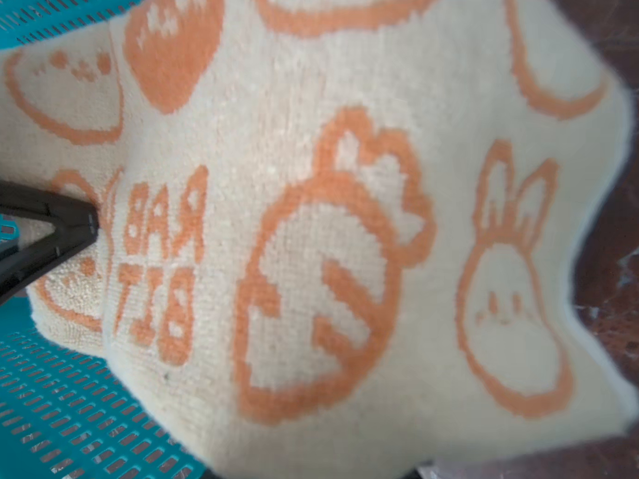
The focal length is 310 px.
**Question:** Before grasping the blue basket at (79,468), does the gripper need to go left? Yes or no?
**Answer:** Yes.

**Question:** Distance between end-effector fingertips and the towel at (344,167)?
**Answer:** 78 millimetres.

**Question:** In the camera on the hand, the blue basket is how much up or down from the gripper center line?
**Answer:** Down 62 millimetres.

